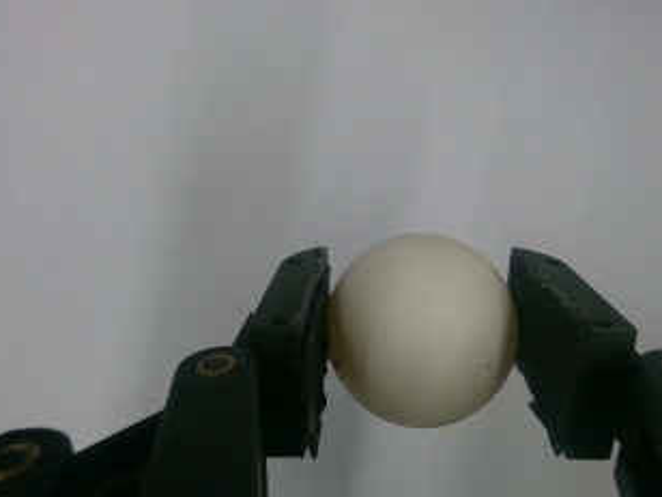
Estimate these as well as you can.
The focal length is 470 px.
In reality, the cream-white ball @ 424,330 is 3 cm wide.
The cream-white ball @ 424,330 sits 8 cm from the camera.
